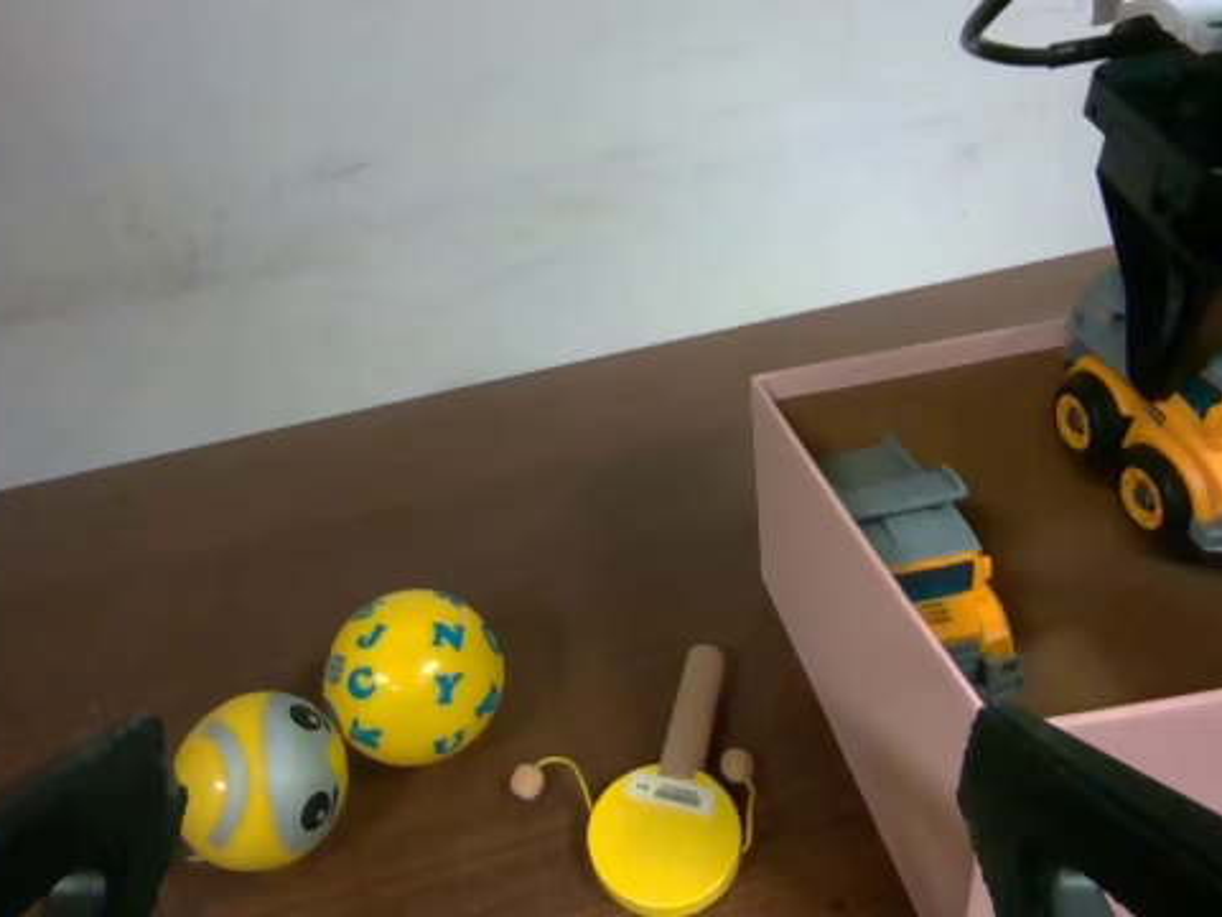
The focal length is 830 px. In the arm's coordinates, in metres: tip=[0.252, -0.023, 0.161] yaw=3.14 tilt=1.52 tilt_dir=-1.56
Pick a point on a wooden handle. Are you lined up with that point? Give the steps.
Wooden handle: pixel (703, 673)
Where the gripper would land, going straight down: below the picture
Error right in the picture ~ 0.024 m
Error up in the picture ~ 0.168 m
Picture right, in the arm's axes = (cos(yaw), sin(yaw)) = (cos(3.14), sin(3.14)) = (-1.000, 0.002)
Picture up, in the arm's axes = (-sin(yaw), cos(yaw)) = (-0.002, -1.000)
Move = error right * picture right + error up * picture up = 0.024 * (-1.000, 0.002) + 0.168 * (-0.002, -1.000) = (-0.024, -0.168) m
Target = tip + move = (0.252, -0.023) + (-0.024, -0.168) = (0.228, -0.191) m
Length of the move = sqrt((-0.024)**2 + (-0.168)**2) = 0.170 m
Lined up (within 0.02 m)? 0.170 >= 0.02, so no
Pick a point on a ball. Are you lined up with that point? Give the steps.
Ball: pixel (413, 663)
Where the gripper would land, going straight down: below the picture
Error right in the picture ~ -0.074 m
Error up in the picture ~ 0.146 m
Picture right, in the arm's axes = (cos(yaw), sin(yaw)) = (cos(3.14), sin(3.14)) = (-1.000, 0.002)
Picture up, in the arm's axes = (-sin(yaw), cos(yaw)) = (-0.002, -1.000)
Move = error right * picture right + error up * picture up = -0.074 * (-1.000, 0.002) + 0.146 * (-0.002, -1.000) = (0.074, -0.146) m
Target = tip + move = (0.252, -0.023) + (0.074, -0.146) = (0.326, -0.169) m
Length of the move = sqrt(0.074**2 + (-0.146)**2) = 0.164 m
Lined up (within 0.02 m)? 0.164 >= 0.02, so no
